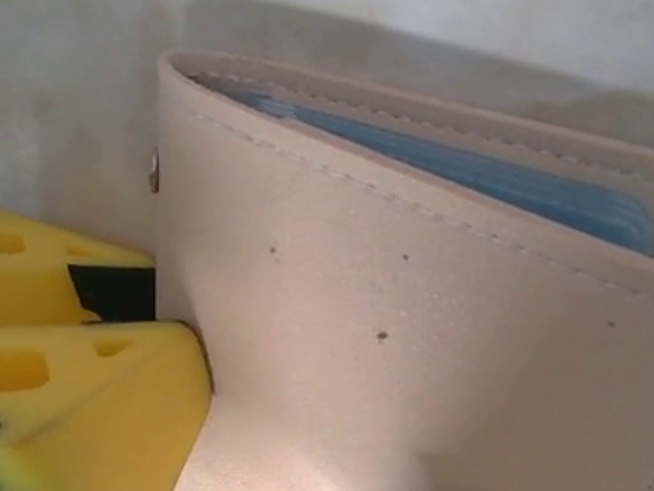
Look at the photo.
Estimate the distance between the camera and point (76,12). 4.7 inches
Is the camera closer to point (424,316) than to point (110,78)? yep
What's the 3D distance point (441,252) to point (6,439)? 2.0 inches
Tell me the distance from the viewpoint to point (129,163). 4.9 inches
